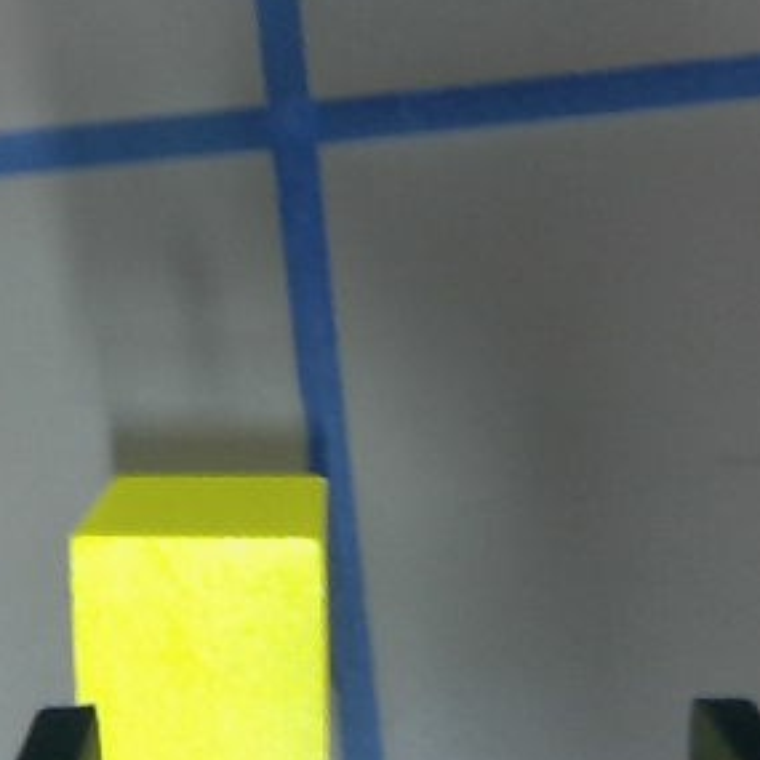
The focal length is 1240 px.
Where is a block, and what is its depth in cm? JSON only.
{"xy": [196, 572], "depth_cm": 23.8}
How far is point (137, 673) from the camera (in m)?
0.24
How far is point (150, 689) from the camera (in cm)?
24.0
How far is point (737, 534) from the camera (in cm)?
28.4
